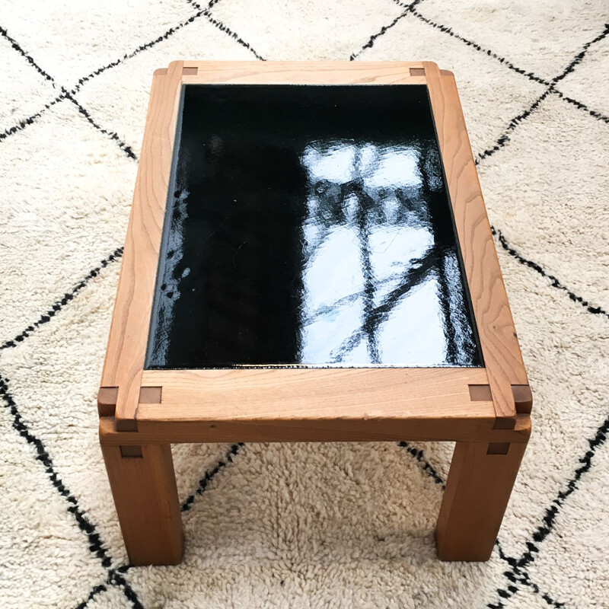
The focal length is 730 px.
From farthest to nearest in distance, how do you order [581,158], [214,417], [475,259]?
[581,158], [475,259], [214,417]

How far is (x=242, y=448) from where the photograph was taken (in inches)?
46.3

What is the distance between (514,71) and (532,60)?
0.24 feet

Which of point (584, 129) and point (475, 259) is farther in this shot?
point (584, 129)

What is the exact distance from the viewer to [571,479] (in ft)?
3.76

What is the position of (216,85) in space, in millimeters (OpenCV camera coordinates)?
(-150, -373, 1248)

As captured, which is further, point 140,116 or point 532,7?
point 532,7

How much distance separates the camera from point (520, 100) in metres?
1.79

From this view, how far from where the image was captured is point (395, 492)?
1.13 m

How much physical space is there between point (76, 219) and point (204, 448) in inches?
24.0

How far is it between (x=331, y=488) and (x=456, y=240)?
0.43 meters

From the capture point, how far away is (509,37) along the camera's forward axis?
6.44 feet

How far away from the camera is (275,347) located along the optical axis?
0.90 meters

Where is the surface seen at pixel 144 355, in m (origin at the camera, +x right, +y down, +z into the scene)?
(-0.19, 0.06, 0.89)

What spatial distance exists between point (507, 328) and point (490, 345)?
0.12 ft

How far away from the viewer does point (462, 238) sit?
1014 millimetres

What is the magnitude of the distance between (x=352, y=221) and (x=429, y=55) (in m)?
1.03

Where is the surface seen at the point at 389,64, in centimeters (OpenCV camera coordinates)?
(15, -42, 130)

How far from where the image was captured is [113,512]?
110cm

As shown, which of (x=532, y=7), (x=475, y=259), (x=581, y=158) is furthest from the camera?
(x=532, y=7)

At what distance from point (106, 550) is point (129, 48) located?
1333mm

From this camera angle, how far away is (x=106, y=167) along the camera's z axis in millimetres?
1612

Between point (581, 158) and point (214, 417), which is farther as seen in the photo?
point (581, 158)
